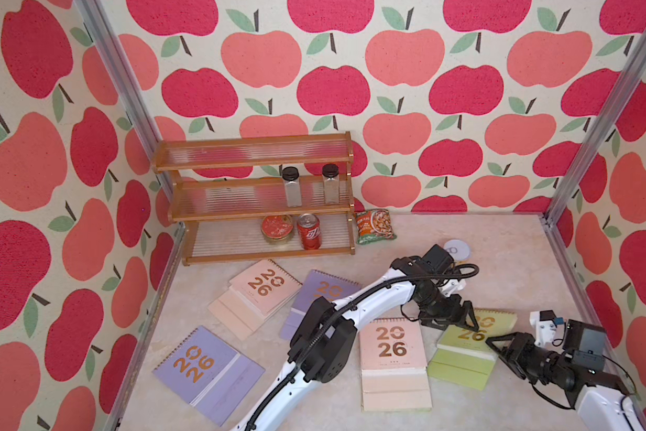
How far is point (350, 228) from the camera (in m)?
1.171
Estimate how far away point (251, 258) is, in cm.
112.2
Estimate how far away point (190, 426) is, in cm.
82.6
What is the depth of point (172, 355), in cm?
92.3
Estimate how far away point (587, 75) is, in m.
0.930
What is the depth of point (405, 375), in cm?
87.9
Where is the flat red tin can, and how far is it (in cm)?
(275, 229), 113.0 cm
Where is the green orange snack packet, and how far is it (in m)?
(373, 225), 1.168 m
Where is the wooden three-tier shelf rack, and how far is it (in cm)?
(247, 198), 118.4 cm
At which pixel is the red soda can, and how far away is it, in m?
(309, 228), 1.048 m
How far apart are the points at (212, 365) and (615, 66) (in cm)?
118.4
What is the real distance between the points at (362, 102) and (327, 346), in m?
0.653
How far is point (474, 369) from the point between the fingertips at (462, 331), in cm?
11.7
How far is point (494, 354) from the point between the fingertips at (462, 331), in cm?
12.7
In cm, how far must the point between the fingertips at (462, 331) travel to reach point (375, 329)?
20.9
